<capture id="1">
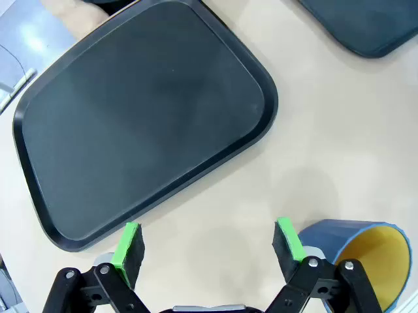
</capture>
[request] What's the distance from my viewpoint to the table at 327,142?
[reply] 9.6 inches.
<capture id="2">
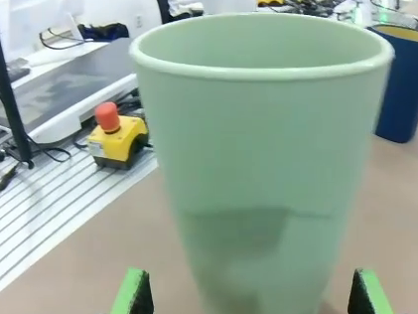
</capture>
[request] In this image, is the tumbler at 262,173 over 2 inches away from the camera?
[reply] Yes.
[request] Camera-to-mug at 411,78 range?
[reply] 12.2 inches.
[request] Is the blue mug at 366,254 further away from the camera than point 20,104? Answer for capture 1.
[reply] No.
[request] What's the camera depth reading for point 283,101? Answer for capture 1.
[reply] 10.1 inches.
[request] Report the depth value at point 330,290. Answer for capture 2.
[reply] 8.2 inches.
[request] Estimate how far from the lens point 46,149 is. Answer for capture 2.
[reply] 27.0 inches.
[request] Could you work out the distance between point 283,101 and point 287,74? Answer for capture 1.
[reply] 1.4 inches.
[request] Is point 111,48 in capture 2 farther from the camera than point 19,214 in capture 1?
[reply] Yes.
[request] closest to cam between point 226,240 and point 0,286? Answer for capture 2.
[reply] Point 226,240.
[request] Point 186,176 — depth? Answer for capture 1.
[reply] 9.9 inches.
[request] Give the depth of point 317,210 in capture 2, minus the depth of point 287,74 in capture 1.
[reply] -5.9 inches.
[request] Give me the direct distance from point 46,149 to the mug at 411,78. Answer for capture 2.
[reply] 25.6 inches.
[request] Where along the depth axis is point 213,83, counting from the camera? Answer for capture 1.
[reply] 10.4 inches.
